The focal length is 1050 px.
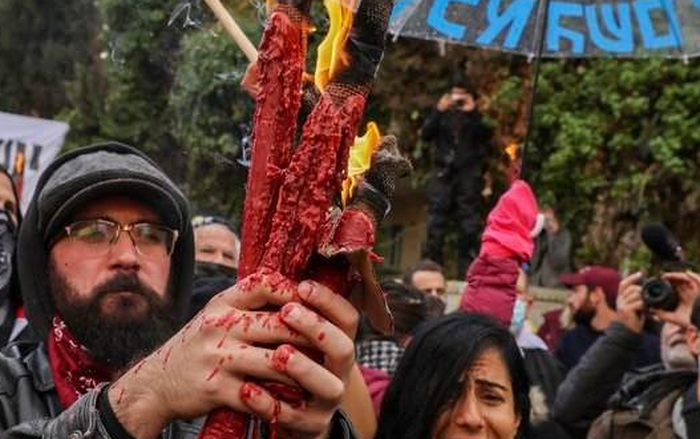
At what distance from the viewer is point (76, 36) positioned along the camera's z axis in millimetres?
8473

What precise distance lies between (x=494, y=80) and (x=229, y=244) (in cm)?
906

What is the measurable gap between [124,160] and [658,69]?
961 cm

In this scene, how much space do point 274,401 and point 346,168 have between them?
31 cm

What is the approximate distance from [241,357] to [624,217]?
1091 centimetres

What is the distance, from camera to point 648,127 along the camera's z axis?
1136cm

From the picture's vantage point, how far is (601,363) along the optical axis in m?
3.77

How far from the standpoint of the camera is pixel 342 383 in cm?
132

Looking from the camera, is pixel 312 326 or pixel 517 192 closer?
pixel 312 326

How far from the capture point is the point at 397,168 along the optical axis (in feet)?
4.94

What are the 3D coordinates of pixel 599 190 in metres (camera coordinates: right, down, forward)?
(2.81, -0.32, 11.84)

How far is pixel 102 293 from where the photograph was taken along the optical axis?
203 centimetres

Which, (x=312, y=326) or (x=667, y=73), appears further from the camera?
(x=667, y=73)

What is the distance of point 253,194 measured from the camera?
4.49ft

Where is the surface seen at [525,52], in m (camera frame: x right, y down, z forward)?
(0.86, -0.81, 5.19)

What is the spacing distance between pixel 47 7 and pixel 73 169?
5.56 metres

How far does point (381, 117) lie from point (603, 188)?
11.0ft

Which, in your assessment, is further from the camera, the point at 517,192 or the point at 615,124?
the point at 615,124

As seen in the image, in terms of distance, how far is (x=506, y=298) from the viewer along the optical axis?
11.2 feet

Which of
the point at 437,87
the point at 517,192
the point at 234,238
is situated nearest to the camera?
the point at 517,192

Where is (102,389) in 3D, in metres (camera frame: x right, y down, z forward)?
(-0.34, 0.23, 1.45)

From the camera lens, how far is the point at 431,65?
13.2 meters

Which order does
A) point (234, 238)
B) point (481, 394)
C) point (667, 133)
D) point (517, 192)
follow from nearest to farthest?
point (481, 394) → point (517, 192) → point (234, 238) → point (667, 133)
